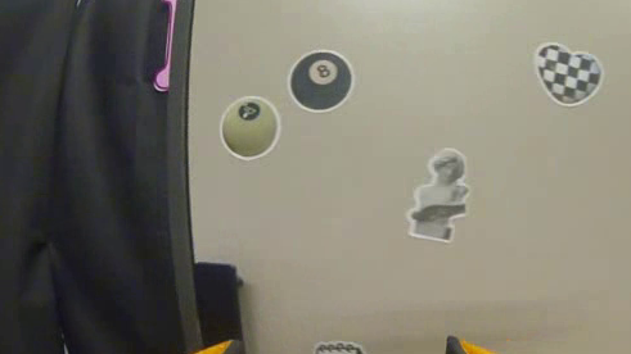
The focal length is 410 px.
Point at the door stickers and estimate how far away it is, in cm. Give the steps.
Pixel: (320, 81)
Opposite edges: (289, 81), (352, 81)
Size in pixels = 352 - 289 = 63 px
True size: about 4.5 cm
Distance from the camera = focal length * true size / size in pixels = 410 * 4.5 / 63 = 29.3 cm
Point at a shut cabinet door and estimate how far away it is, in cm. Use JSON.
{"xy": [419, 218], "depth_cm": 26.1}
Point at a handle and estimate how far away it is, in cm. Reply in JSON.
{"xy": [220, 302], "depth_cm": 25.9}
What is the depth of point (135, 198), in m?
0.833
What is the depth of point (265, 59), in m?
0.285
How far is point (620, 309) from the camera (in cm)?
23.0
